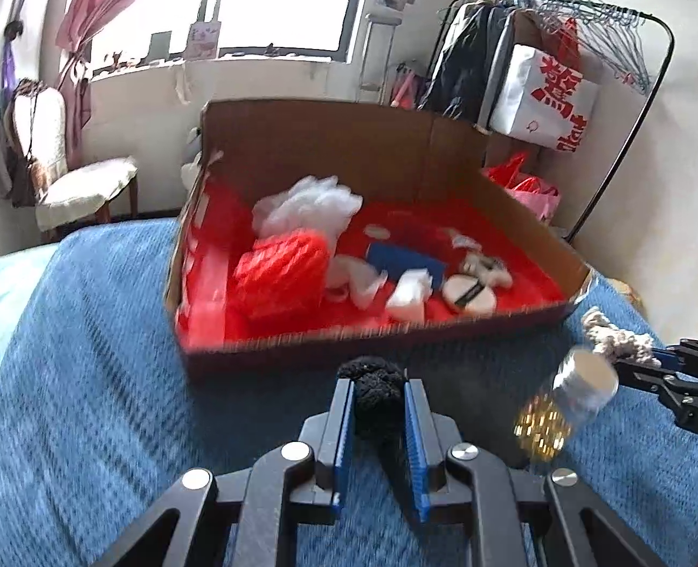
Which is further into the scene, the surface at (124, 472) or the surface at (294, 300)?
The surface at (294, 300), by depth.

Does the surface at (556, 240) fall at a range of less than 200 mm from the camera? (Y/N)
N

What is the depth value of the surface at (175, 115) (millimeters)?
That's 1431 mm.

Estimate the camera's range to the surface at (194, 105). Measure in millimeters.
The camera is 1436 mm from the surface at (194, 105).

What depth would a depth sensor at the camera report for the surface at (116, 443) (millimeters)?
About 149 mm from the camera.

